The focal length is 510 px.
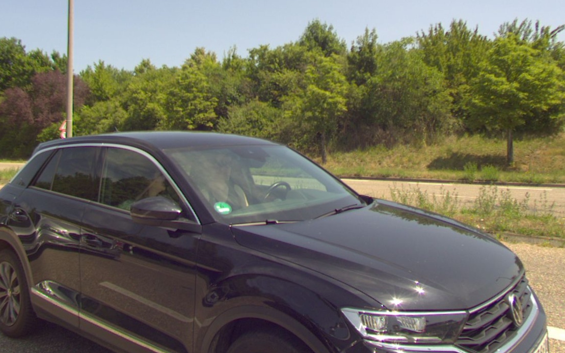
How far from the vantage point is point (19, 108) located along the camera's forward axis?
4397 cm

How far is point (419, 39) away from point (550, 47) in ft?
36.1

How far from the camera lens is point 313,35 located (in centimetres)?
3990

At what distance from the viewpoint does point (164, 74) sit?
4323 cm

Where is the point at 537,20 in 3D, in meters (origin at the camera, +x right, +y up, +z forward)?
(17.62, 10.50, 35.56)

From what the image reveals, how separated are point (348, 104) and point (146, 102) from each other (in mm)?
15593

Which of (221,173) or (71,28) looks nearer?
(221,173)

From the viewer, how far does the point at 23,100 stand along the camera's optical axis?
4474cm

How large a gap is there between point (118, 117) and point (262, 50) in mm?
13663

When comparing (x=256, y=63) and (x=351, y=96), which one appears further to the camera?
(x=256, y=63)

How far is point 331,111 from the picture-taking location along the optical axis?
1069 inches

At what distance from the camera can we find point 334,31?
39.8 meters

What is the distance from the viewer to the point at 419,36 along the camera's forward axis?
107 ft

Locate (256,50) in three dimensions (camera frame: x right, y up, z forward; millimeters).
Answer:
(-1862, 8630, 35183)

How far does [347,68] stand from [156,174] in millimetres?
33275

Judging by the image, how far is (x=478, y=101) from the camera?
1043 inches

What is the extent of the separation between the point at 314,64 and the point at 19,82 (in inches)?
1206

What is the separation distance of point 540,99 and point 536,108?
115 centimetres

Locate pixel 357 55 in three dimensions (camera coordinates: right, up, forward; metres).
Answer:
(4.65, 7.26, 31.22)

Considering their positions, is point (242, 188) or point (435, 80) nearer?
point (242, 188)

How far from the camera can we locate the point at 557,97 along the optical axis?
24.2 m

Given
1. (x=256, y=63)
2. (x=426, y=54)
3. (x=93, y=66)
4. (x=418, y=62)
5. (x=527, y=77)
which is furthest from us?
(x=93, y=66)

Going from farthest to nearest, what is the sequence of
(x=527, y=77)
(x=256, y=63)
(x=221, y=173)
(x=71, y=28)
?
(x=256, y=63)
(x=527, y=77)
(x=71, y=28)
(x=221, y=173)
